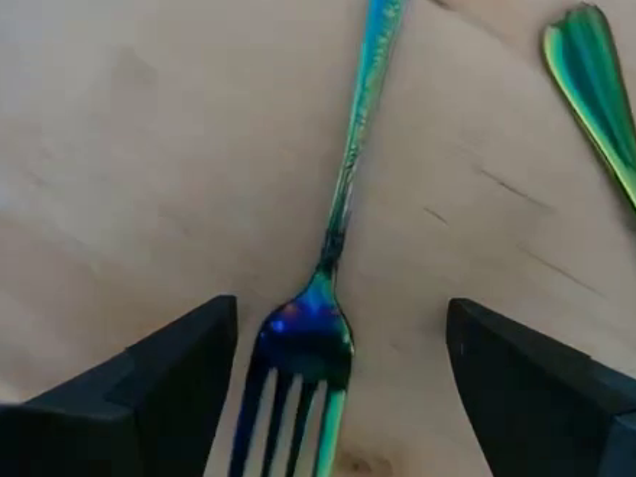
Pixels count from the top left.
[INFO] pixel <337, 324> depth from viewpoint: 5 inches.
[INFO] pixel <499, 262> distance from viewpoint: 5 inches.
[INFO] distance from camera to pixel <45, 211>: 4 inches.
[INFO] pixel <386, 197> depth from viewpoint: 5 inches.
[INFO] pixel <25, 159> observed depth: 4 inches.
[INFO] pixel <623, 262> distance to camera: 5 inches.
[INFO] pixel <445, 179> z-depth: 5 inches.
